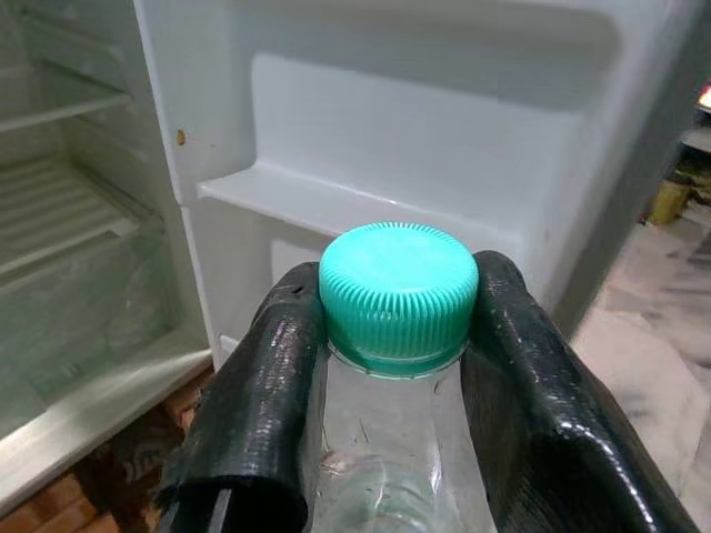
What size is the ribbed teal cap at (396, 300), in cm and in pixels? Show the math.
Real span ≈ 2.7 cm
Edge pixels: (322, 300), (473, 300)
Span in pixels = 473 − 322 = 151 px
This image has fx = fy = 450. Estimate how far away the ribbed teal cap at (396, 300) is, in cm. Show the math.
Distance = focal length × real span / span in pixels = 450 × 2.7 / 151 = 8.0 cm
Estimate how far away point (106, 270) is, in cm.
63.1
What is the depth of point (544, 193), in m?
0.361
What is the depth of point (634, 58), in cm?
22.9
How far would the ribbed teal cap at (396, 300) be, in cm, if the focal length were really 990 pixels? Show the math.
Distance = focal length × real span / span in pixels = 990 × 2.7 / 151 = 17.7 cm
